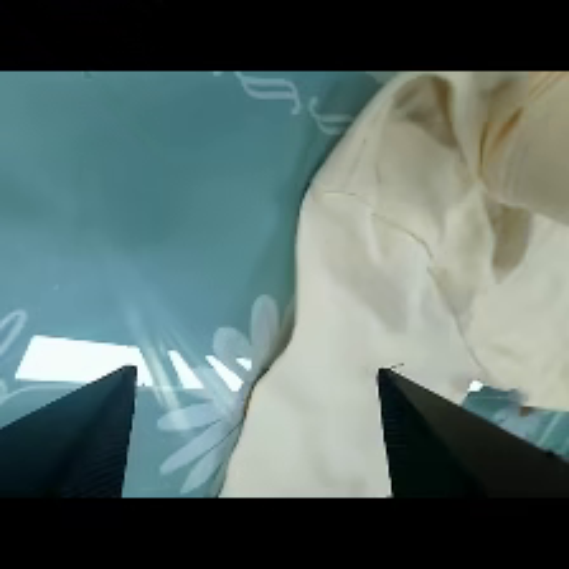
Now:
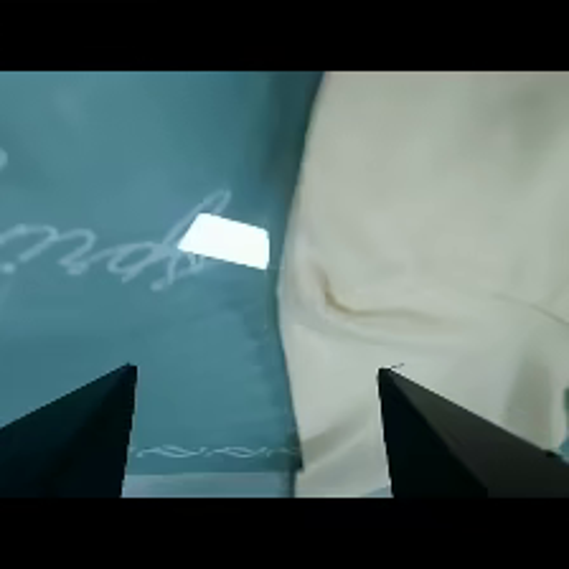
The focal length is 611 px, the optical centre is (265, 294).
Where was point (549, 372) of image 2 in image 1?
hidden
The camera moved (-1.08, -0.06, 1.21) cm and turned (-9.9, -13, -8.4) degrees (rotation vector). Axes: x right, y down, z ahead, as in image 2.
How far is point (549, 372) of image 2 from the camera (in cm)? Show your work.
In image 1: hidden, so can't triangulate
Depth by eye: about 37.2 cm
